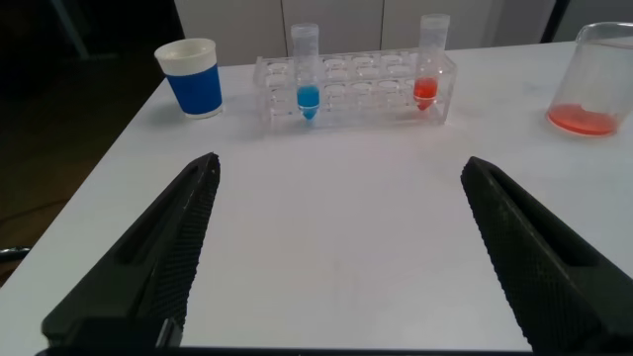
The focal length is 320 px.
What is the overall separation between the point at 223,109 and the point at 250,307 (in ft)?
1.057

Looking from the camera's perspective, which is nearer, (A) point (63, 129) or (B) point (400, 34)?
(B) point (400, 34)

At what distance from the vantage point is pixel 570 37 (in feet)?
4.929

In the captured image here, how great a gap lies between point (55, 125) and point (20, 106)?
547mm

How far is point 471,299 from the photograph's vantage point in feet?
0.760

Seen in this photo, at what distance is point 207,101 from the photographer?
44.4 cm

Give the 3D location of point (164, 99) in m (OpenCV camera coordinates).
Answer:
(-0.237, -0.126, 0.517)

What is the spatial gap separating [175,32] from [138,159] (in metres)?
3.459

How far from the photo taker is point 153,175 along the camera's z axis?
366mm

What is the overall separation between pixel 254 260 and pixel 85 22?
3.945 m

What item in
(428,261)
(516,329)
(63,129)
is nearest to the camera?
(516,329)

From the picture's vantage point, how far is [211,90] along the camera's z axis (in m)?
0.440

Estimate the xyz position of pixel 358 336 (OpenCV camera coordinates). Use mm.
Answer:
(32, 108, 216)

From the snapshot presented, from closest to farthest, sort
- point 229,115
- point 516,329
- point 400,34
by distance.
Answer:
point 516,329 < point 229,115 < point 400,34

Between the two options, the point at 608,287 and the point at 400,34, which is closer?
the point at 608,287

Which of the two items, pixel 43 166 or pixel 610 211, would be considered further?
pixel 43 166

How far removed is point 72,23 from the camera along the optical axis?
302.8 centimetres

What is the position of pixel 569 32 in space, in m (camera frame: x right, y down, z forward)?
(1.216, -0.681, 1.488)

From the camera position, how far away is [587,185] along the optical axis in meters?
0.311

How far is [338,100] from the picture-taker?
0.395 m

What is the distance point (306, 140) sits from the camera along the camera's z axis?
399mm

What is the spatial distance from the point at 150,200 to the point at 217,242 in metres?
0.101

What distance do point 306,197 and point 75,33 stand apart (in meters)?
3.837
